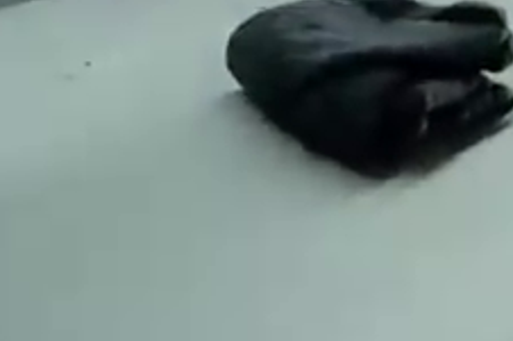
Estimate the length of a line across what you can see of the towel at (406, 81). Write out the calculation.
Real size ≈ 20.2 cm
Edges: (239, 81), (498, 81)
Apparent size = 498 - 239 = 259 px
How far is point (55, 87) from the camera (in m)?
0.454
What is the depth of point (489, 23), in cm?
33.5
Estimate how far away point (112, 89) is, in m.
0.441
